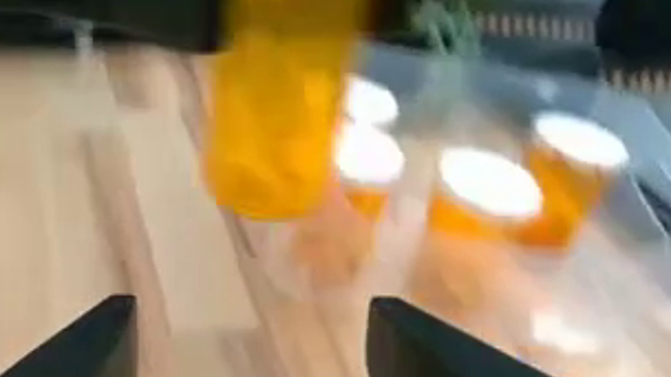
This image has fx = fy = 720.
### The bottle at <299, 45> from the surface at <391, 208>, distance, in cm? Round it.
~27cm

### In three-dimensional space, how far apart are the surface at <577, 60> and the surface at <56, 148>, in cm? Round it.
~40cm

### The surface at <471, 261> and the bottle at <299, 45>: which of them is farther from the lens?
the surface at <471, 261>

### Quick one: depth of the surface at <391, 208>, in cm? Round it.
~36cm

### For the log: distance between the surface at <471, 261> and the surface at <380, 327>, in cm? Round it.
~24cm

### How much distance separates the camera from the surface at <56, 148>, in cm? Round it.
~42cm

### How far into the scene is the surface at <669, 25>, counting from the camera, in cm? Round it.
~331cm

